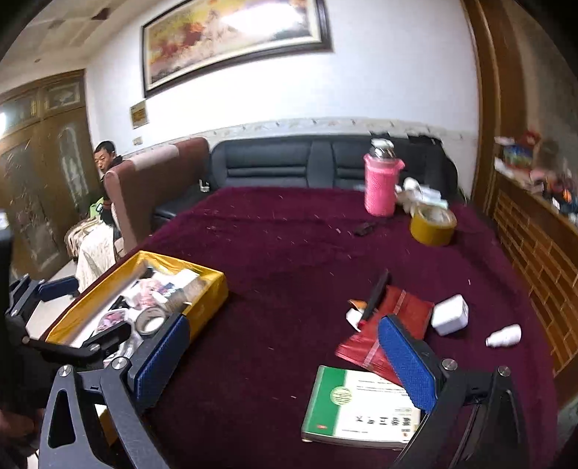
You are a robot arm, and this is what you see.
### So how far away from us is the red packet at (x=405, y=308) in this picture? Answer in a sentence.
The camera depth at the red packet at (x=405, y=308) is 10 inches.

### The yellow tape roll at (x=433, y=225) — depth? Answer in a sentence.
The camera sees the yellow tape roll at (x=433, y=225) at a depth of 16 inches.

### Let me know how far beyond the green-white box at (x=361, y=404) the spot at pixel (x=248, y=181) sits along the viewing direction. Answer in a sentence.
Relative to the green-white box at (x=361, y=404), the spot at pixel (x=248, y=181) is further back by 58 inches.

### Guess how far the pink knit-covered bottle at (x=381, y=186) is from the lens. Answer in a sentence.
The camera sees the pink knit-covered bottle at (x=381, y=186) at a depth of 20 inches.

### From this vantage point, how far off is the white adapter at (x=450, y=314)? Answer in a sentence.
The estimated depth of the white adapter at (x=450, y=314) from the camera is 9 inches.

